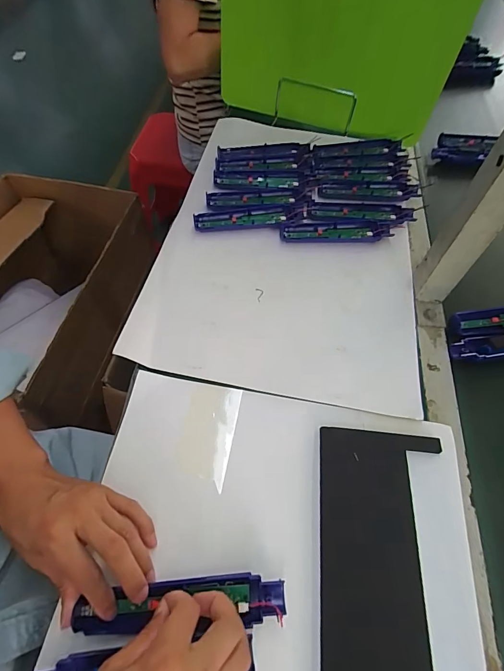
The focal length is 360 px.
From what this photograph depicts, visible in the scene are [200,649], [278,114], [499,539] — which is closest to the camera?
[200,649]

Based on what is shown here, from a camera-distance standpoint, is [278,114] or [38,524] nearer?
[38,524]

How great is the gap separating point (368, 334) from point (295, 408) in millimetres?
142

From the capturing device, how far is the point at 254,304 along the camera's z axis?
49.5cm

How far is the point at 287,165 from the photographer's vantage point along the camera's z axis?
642mm

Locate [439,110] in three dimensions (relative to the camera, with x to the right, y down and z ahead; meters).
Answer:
(0.531, -0.637, 1.031)

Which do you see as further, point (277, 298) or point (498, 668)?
point (277, 298)

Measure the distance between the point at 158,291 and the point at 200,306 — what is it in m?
0.061

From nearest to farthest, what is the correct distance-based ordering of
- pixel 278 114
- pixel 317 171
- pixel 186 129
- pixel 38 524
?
pixel 38 524 < pixel 317 171 < pixel 278 114 < pixel 186 129

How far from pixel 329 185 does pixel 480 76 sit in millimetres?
724

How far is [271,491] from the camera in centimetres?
37.5

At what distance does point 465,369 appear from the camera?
50.3cm

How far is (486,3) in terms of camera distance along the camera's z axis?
1.159 meters

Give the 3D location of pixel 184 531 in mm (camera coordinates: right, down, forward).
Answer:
(-65, 188, 349)

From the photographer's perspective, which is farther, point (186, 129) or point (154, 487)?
point (186, 129)

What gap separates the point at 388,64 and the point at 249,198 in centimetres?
77.3

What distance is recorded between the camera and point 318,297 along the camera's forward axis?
498mm

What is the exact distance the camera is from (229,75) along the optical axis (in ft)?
3.260

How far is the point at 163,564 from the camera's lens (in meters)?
0.333

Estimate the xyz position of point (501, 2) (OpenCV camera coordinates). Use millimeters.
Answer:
(797, -1065, 1161)

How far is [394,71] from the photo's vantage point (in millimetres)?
1012

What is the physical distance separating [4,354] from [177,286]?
0.706ft
